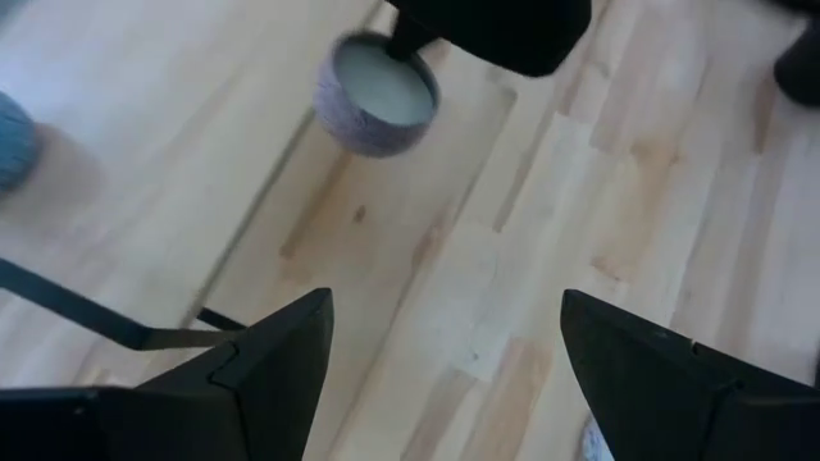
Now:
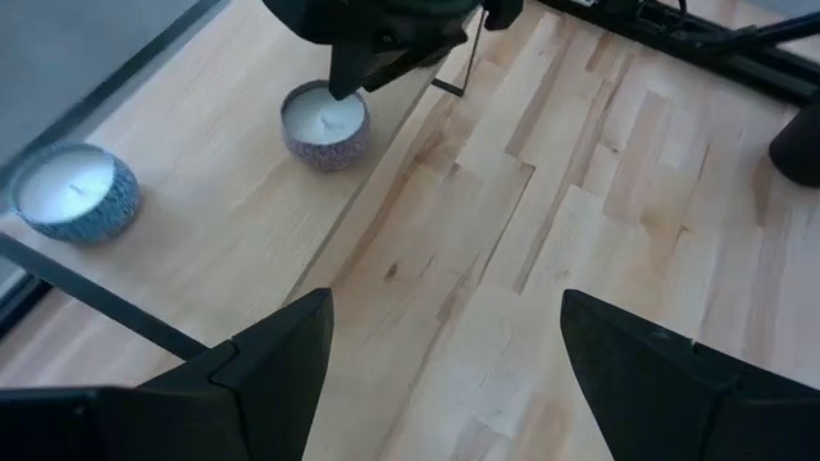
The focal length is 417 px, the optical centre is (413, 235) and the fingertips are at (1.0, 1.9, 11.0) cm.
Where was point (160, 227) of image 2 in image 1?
[67, 175]
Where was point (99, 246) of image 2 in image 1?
out of view
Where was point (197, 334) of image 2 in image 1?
[116, 304]
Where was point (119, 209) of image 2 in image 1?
[6, 154]
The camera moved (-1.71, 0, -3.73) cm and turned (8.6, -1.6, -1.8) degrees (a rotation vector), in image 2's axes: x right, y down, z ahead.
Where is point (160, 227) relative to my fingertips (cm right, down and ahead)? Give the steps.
Match in image 1: (67, 175)
Lens distortion: small
Without the rotation = (67, 175) rotated by (-8.6, 1.6, 1.8) degrees = (91, 228)
Shift in x = 91 - 160 = -69 px
Pixels from centre = 91 - 413 = -322 px
Depth = (focal length × move right - pixels from centre × move ahead) / shift = (417 × (-1.71) - (-322) × (-3.73)) / (-69) = (-713.07 - 1201.06) / (-69) = -1914.13 / (-69) = 27.7 cm
Right of the camera ≈ -17.0 cm
Down from the camera ≈ -0.6 cm
From the fingertips = (right, down, depth) - fingertips = (-17.0, -0.6, 27.7) - (1.0, 1.9, 11.0) = (-18.0, -2.5, 16.7) cm
Would the fingertips close on that exact spot? no
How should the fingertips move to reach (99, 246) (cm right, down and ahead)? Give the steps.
Match in image 1: out of view, so can't triangulate
Depth by eye ≈ 26.8 cm
Right of the camera ≈ -20.5 cm
Down from the camera ≈ 0.7 cm
From the fingertips = (right, down, depth) - fingertips = (-20.5, 0.7, 26.8) - (1.0, 1.9, 11.0) = (-21.5, -1.2, 15.8) cm
Would the fingertips close on that exact spot? no
